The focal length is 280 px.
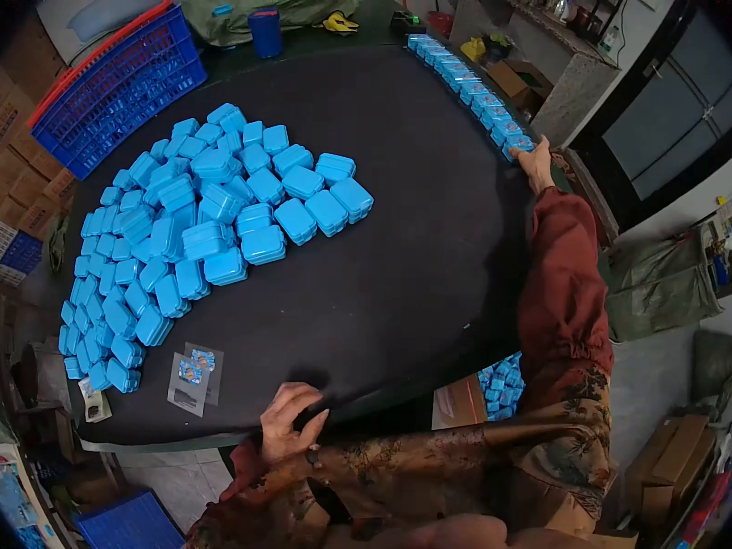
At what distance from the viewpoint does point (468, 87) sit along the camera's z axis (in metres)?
0.484

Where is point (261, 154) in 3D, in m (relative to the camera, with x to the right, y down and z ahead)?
(-0.171, -0.199, 0.409)

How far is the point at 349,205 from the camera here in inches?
15.23

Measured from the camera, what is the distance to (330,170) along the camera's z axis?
1.334ft

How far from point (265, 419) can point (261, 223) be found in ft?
0.865

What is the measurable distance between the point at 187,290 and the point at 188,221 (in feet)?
0.358

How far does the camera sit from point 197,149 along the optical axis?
0.415 meters

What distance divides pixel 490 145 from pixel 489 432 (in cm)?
53.1

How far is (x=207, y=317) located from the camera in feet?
1.217

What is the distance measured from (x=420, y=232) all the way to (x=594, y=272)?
0.895 feet

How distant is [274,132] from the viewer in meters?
0.422

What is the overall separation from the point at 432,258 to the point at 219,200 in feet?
1.053

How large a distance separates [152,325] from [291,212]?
27.1cm

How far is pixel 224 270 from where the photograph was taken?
0.354 meters

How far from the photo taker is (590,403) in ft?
0.502

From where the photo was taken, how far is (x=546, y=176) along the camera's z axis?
0.369 m

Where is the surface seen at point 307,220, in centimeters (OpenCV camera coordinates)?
(-8.0, -7.5, 37.5)

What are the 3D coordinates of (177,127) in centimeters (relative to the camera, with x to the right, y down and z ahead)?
(-40.3, -31.8, 43.8)
